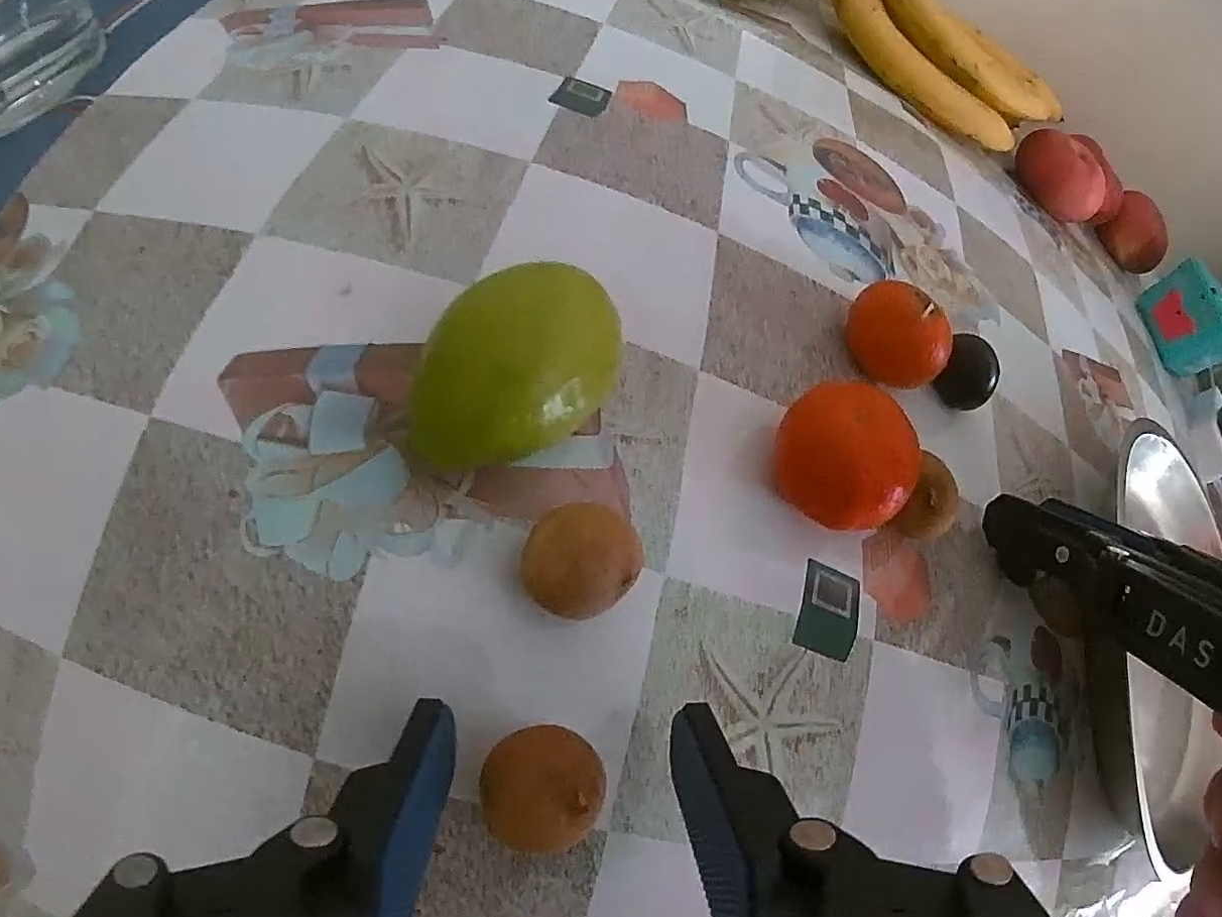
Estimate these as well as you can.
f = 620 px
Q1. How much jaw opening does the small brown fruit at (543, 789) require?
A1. Around 2.5 cm

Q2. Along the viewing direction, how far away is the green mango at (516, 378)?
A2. Around 11.8 cm

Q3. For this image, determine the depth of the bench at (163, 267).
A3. Around 13.7 cm

